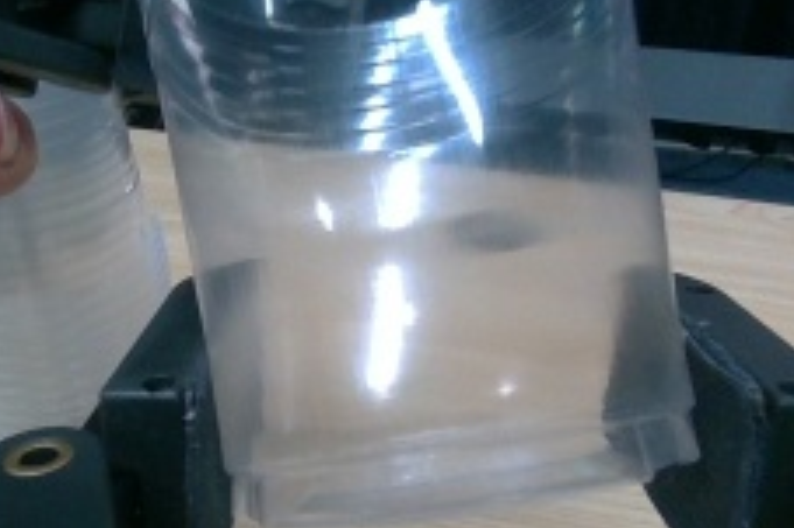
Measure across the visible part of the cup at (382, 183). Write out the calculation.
True size ≈ 5.1 cm
Edge pixels: (182, 214), (652, 143)
Size in the image = √((652 − 182)² + (214 − 143)²) = 475 px
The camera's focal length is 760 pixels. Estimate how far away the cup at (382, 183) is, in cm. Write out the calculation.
Distance = focal length × true size / size in the image = 760 × 5.1 / 475 = 8.2 cm
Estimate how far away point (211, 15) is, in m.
0.08
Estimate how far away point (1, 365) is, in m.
0.20
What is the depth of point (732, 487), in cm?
7.9
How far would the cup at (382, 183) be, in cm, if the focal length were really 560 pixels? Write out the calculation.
Distance = focal length × true size / size in the image = 560 × 5.1 / 475 = 6.0 cm
